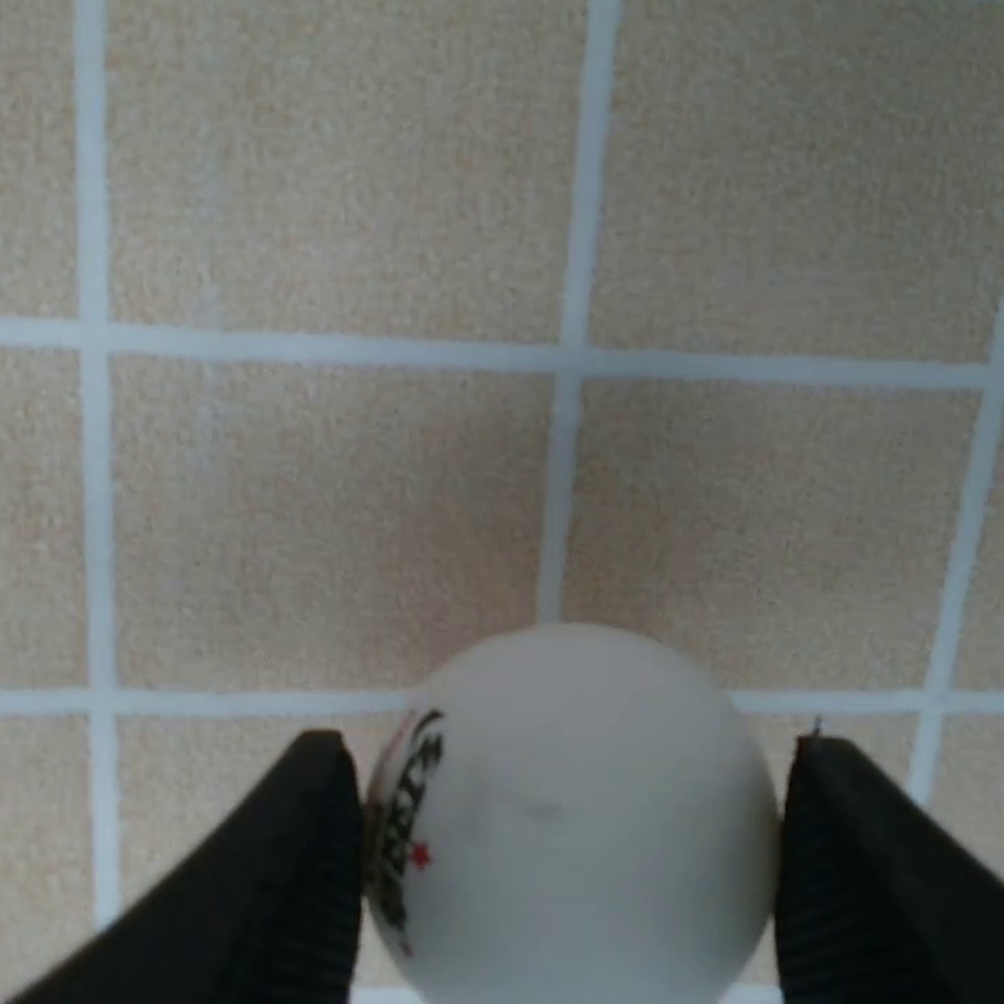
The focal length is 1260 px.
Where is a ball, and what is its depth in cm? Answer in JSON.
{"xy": [573, 817], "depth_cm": 10.2}
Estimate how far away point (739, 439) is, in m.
0.138
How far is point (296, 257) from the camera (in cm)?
12.6
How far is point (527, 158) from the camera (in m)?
0.126
